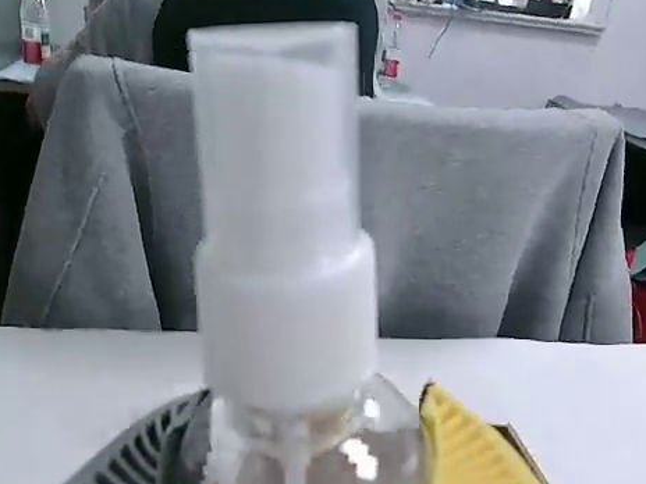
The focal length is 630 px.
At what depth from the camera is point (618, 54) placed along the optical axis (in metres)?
2.433

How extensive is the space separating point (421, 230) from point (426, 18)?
6.584ft

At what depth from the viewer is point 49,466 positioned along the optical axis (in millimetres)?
339

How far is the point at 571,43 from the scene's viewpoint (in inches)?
94.84

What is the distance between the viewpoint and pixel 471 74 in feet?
7.958

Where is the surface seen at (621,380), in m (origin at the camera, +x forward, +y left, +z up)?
(0.464, -0.215, -0.101)

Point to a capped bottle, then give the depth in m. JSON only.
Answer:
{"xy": [286, 342], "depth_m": 0.115}

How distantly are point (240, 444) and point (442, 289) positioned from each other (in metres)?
0.442

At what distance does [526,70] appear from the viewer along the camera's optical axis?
243.2 cm

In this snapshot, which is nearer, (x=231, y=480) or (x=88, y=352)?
(x=231, y=480)

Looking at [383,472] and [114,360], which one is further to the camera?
[114,360]

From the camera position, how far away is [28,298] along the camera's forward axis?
1.756ft

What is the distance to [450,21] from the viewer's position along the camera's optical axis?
2.357 metres

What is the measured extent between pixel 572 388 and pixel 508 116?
217 millimetres

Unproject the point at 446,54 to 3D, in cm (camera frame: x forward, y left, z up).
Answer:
(240.0, -45.3, 69.0)

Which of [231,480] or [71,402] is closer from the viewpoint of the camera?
[231,480]

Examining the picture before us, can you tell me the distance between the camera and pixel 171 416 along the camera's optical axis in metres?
0.146

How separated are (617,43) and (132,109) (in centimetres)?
237.2
